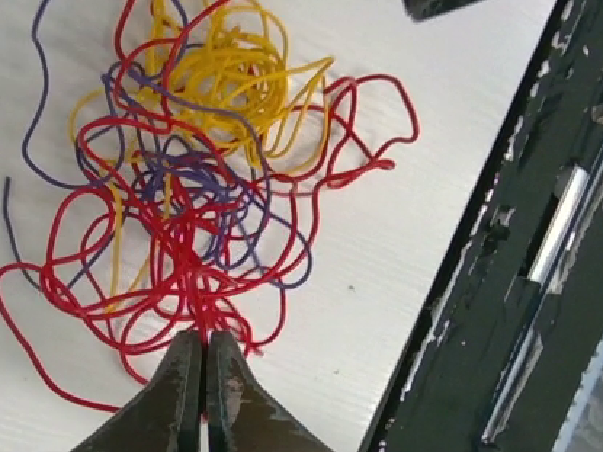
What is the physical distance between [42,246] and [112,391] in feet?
0.258

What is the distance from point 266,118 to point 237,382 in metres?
0.208

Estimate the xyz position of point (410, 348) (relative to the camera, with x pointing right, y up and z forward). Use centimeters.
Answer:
(6.0, -6.9, 36.2)

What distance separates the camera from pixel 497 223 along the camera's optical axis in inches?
14.42

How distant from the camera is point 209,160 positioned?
11.46 inches

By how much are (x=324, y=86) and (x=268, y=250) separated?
0.085 meters

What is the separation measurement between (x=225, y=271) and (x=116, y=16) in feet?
0.419

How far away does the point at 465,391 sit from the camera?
0.374 meters

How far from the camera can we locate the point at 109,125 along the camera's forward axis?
27.5 cm

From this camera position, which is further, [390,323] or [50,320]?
[390,323]

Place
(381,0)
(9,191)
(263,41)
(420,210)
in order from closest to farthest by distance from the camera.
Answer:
(9,191) → (263,41) → (381,0) → (420,210)

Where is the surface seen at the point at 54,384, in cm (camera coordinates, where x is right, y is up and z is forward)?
(-11.7, -7.5, 28.1)

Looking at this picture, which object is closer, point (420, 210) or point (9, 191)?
point (9, 191)

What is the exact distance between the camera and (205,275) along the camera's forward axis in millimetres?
300

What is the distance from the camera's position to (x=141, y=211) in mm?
283

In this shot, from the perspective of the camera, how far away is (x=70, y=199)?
0.273 metres

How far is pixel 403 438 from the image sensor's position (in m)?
0.360

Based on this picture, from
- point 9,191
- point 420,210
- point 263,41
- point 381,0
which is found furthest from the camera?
point 420,210

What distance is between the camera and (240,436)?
8.1 cm

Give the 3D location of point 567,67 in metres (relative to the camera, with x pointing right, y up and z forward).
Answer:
(0.145, 0.087, 0.376)

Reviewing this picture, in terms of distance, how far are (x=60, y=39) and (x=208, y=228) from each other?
10.7 centimetres

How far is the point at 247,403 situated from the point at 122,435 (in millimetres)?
21

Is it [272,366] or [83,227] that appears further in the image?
[272,366]
